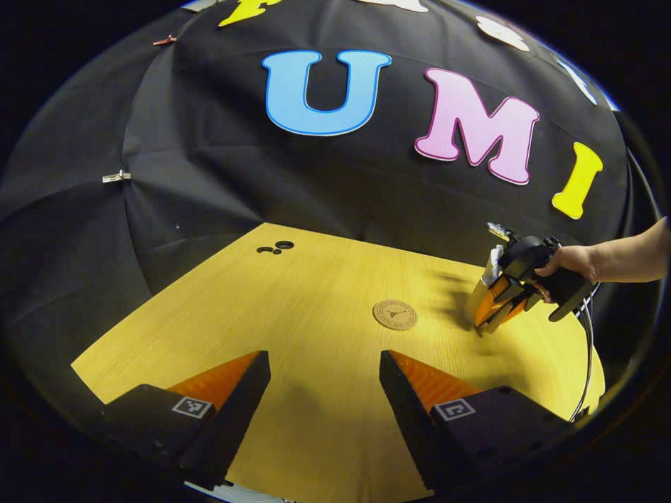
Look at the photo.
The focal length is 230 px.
What distance separates the pale wooden desktop near (314, 392) from the spot at pixel (433, 150), in cm? A rough figure will do. Don't use digits.
sixty-one centimetres

The spot at pixel (331, 374) and the spot at pixel (365, 410): distance, in cm? A rough figure will do. Don't use digits.
eight centimetres

What distance is the pale wooden desktop near (314, 392) from the camera at, in cm? A rough figure will do. Don't use digits.
twenty-four centimetres

I need to know which of the spot at pixel (393, 96) and the spot at pixel (214, 383) is farther from the camera.
the spot at pixel (393, 96)

Estimate how far from the lens the spot at pixel (334, 376) is. (Unit: cm) A rough figure will do. Don't use digits.
twenty-seven centimetres

Which object has the greater depth, the spot at pixel (433, 150) or the spot at pixel (365, 410)?
the spot at pixel (433, 150)

How far apart, point to point, are the spot at pixel (393, 96) and the spot at pixel (214, 383), in cm? A rough figure will do. Don't use digits.
sixty-four centimetres

If you measured from the camera, would the spot at pixel (331, 374) or the spot at pixel (337, 165) be closer?
the spot at pixel (331, 374)

